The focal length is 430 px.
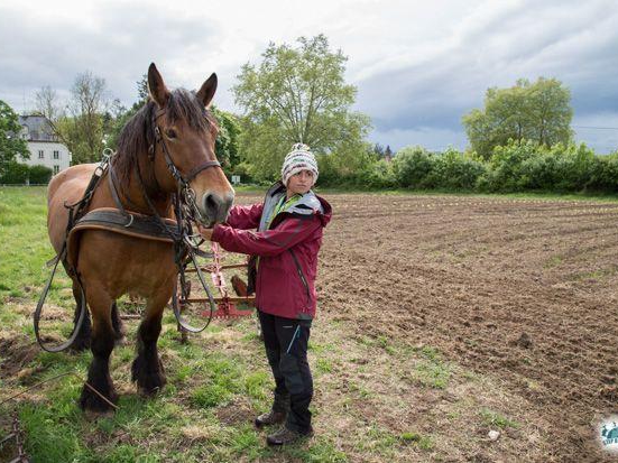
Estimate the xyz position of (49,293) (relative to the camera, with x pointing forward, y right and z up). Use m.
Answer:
(5.80, -3.54, -0.84)

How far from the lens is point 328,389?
3.60 m

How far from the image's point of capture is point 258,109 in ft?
128

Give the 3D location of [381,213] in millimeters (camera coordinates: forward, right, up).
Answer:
(17329, 2912, 720)

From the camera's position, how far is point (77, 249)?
3.07m

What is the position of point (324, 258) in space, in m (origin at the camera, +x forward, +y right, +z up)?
(8.80, 0.32, -0.55)

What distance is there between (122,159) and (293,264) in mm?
1369

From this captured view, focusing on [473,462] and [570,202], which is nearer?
[473,462]

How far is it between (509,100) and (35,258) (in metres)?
53.5

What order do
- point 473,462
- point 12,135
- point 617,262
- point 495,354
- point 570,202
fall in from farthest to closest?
1. point 12,135
2. point 570,202
3. point 617,262
4. point 495,354
5. point 473,462

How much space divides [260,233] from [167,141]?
2.55 ft

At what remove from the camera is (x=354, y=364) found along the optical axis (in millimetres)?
4079

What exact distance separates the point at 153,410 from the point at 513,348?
3558mm

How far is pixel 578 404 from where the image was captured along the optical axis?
3.51 metres

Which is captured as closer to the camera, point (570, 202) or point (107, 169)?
point (107, 169)

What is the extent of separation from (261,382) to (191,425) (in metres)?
0.75

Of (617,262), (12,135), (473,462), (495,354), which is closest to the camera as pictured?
(473,462)

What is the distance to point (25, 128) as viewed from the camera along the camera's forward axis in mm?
58746

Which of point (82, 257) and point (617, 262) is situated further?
point (617, 262)

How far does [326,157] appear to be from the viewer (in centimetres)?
3861

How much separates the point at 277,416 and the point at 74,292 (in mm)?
2608

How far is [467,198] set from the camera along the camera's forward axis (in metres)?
24.8

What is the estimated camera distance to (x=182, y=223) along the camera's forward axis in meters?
2.90
